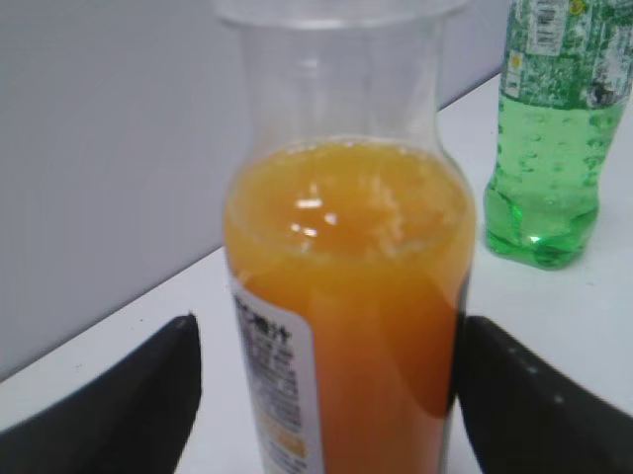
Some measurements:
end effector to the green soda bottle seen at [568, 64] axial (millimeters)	132
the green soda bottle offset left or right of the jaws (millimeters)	109 to the right
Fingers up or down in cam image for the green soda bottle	up
